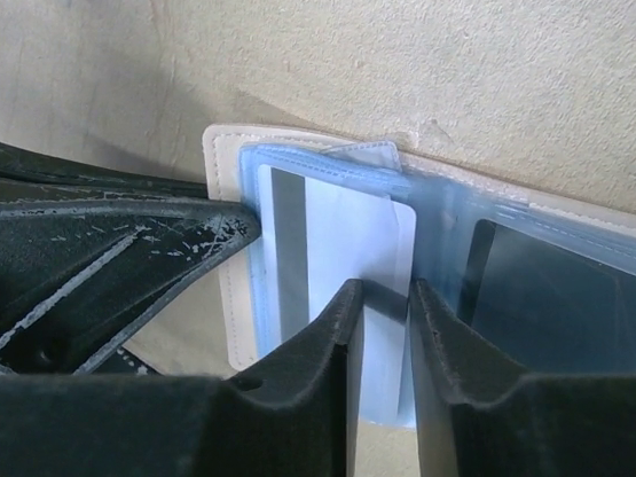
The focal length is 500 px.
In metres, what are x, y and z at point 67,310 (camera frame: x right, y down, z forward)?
(-0.072, 0.021, 0.156)

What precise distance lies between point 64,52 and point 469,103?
160 millimetres

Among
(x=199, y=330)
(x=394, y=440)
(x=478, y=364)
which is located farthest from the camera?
(x=199, y=330)

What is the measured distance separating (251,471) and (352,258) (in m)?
0.10

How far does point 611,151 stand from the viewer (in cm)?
10.8

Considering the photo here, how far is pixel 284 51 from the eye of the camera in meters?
0.15

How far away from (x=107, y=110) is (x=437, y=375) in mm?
176

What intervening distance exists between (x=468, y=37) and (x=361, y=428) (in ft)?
0.51

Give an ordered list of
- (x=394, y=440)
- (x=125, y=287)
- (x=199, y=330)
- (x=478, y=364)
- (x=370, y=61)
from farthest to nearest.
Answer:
(x=199, y=330), (x=394, y=440), (x=125, y=287), (x=370, y=61), (x=478, y=364)

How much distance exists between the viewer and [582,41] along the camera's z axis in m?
0.10

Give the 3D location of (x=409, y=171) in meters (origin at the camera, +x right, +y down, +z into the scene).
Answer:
(0.026, -0.019, 0.138)

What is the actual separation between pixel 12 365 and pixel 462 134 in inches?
5.49

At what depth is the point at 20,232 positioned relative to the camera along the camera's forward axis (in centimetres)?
14.3

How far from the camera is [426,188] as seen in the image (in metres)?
0.13

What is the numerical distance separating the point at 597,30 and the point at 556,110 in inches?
0.75

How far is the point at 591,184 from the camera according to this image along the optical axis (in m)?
0.11

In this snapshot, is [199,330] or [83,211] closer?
[83,211]

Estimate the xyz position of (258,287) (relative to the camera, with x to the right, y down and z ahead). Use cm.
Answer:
(-2.0, 1.7, 18.3)

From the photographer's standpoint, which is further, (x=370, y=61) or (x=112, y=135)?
(x=112, y=135)

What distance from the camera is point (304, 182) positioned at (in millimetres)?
148

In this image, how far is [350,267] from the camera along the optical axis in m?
0.15

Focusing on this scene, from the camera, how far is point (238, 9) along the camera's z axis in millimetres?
150

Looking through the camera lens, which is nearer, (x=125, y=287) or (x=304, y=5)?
(x=304, y=5)
